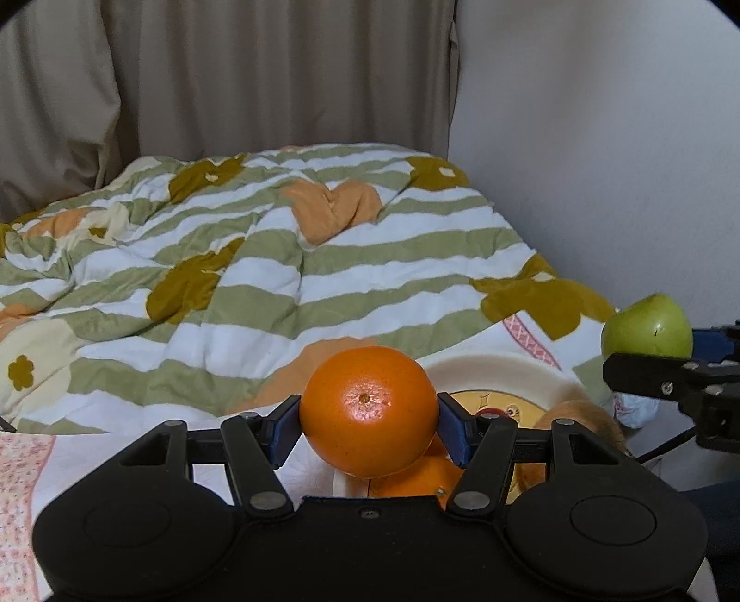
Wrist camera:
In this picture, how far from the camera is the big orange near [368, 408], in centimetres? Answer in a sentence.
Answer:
Seen from the camera, the big orange near [368, 408] lies at a depth of 12.2 cm.
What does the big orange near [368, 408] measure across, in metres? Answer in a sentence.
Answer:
To fit around the big orange near [368, 408], the fingers should spread 0.054 m.
